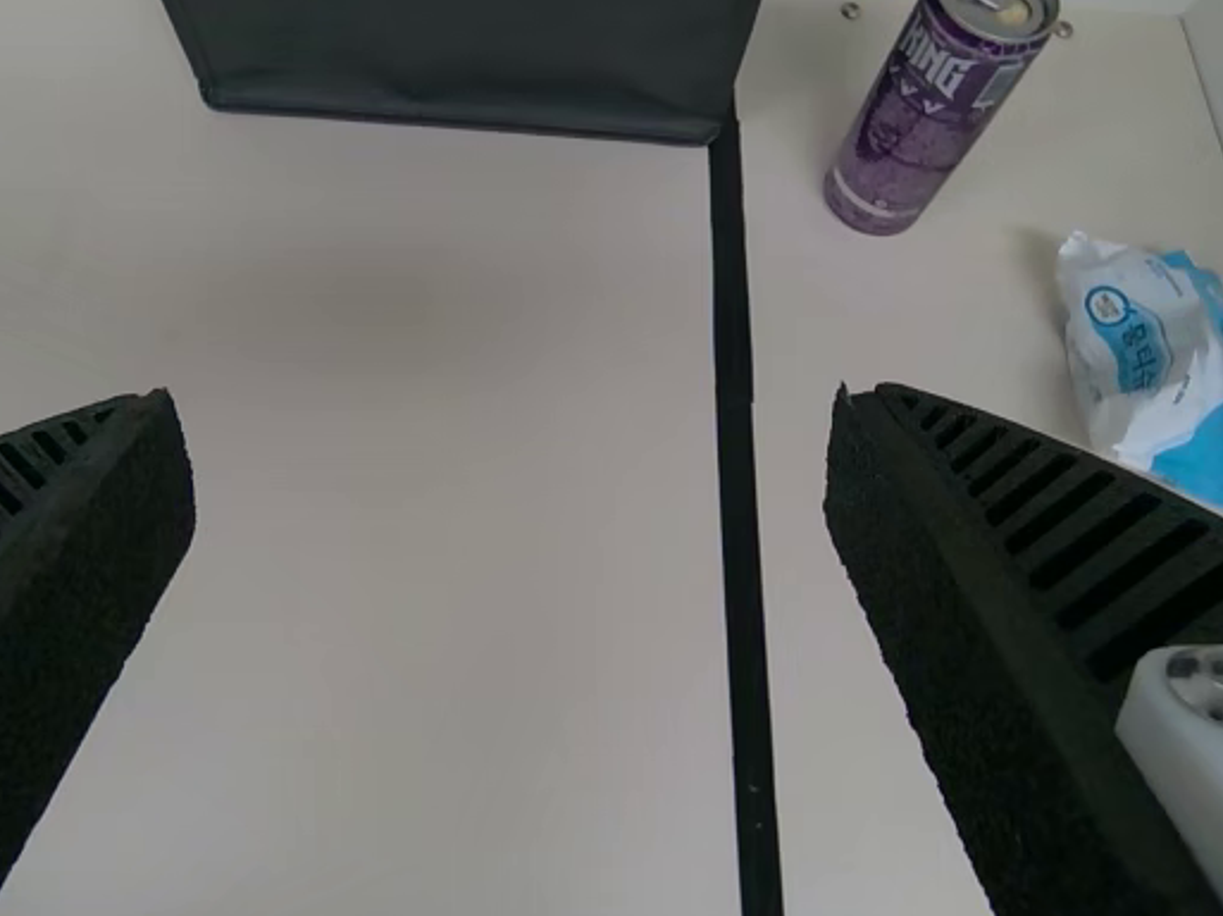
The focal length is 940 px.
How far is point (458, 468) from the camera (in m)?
0.450
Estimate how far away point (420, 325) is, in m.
0.481
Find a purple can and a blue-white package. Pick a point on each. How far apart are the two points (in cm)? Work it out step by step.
Purple can: pixel (942, 91), depth ~ 41.6 cm
Blue-white package: pixel (1171, 370), depth ~ 43.5 cm
Offset across the image ~ 17.0 cm
Depth offset = 43.5 - 41.6 = 1.9 cm
Straight-line distance = sqrt(offset across the image**2 + depth offset**2) = sqrt(17.0**2 + 1.9**2) = 17.1 cm
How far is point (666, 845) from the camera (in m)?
0.389
